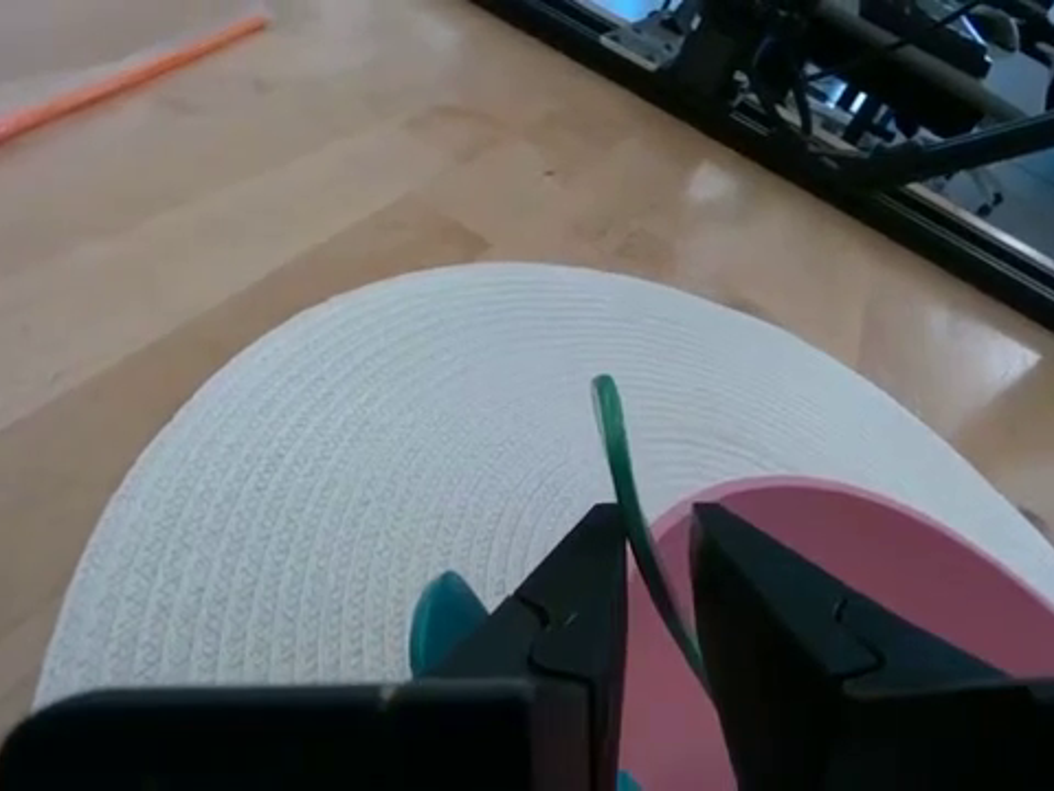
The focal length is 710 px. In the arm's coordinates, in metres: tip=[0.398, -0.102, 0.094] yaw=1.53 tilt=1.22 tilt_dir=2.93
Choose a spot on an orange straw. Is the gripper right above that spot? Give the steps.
Orange straw: pixel (20, 121)
Spot straight below the gripper: (455, 764)
Error right in the image ≈ -0.202 m
Error up in the image ≈ 0.208 m
Image right, in the arm's axes = (cos(yaw), sin(yaw)) = (cos(1.53), sin(1.53)) = (0.041, 0.999)
Image up, in the arm's axes = (-sin(yaw), cos(yaw)) = (-0.999, 0.041)
Move = error right × image right + error up × image up = -0.202 × (0.041, 0.999) + 0.208 × (-0.999, 0.041) = (-0.216, -0.193) m
New position = tip + move = (0.398, -0.102) + (-0.216, -0.193) = (0.182, -0.295) m
Length of the move = √((-0.216)² + (-0.193)²) = 0.290 m
Lined up (within 0.02 m)? 0.290 ≥ 0.02, so no
